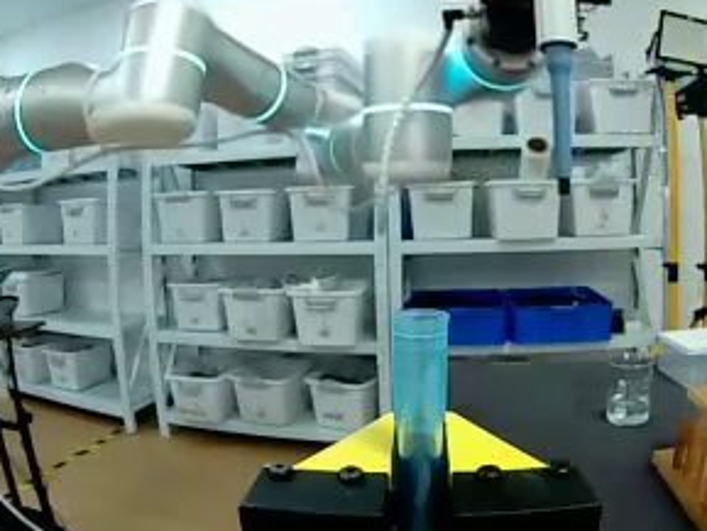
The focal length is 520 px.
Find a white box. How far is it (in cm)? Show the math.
Position in the image: (524, 209)
Edge pixels: (488, 209), (558, 209)
Apparent span = 558 − 488 = 70 px
Actual span ≈ 28.0 cm
Depth = focal length × actual span ÷ apparent span = 520 × 28.0 ÷ 70 = 208.0 cm
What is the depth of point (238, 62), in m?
0.65
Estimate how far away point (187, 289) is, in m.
2.27
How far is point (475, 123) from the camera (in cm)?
214.9
